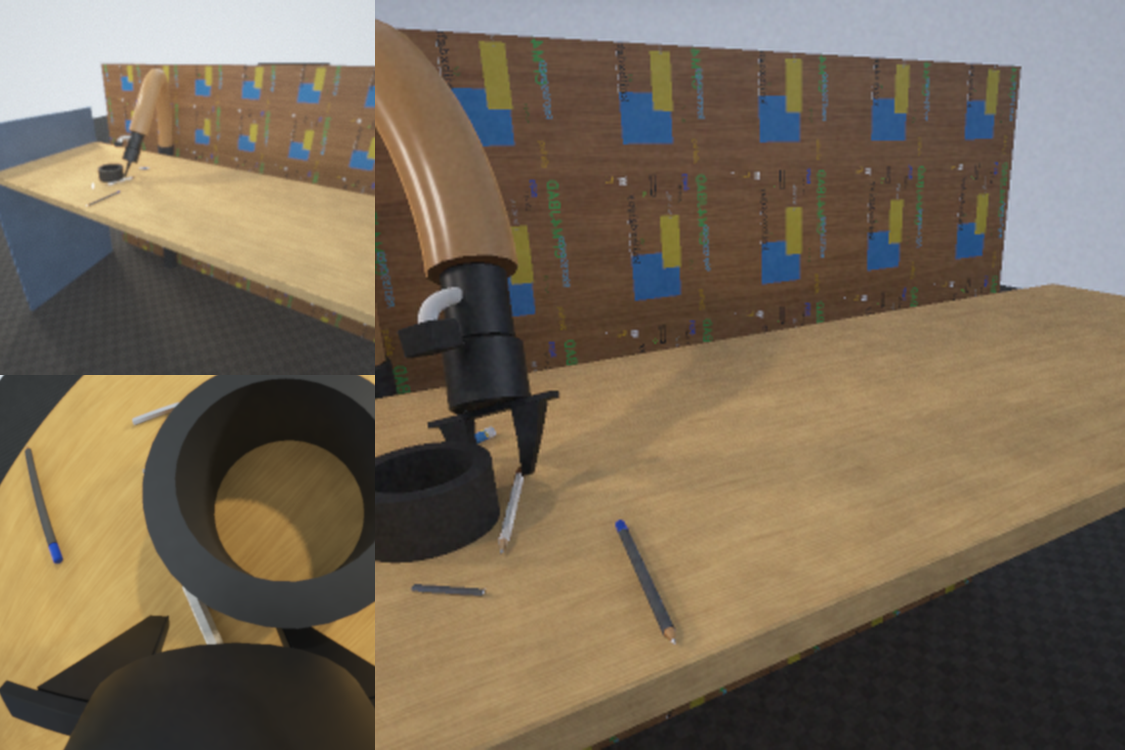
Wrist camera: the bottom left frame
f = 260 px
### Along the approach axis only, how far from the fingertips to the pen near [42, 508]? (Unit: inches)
Around 2.8 inches forward.

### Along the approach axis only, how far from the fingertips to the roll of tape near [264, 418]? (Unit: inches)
Around 0.8 inches forward.

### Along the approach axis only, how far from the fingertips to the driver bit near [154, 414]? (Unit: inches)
Around 2.8 inches forward.

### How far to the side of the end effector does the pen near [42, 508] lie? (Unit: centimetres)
Around 13.7 centimetres to the left.

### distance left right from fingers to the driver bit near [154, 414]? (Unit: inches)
About 1.7 inches to the left.

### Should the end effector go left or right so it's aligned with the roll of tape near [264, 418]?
Easy: right.

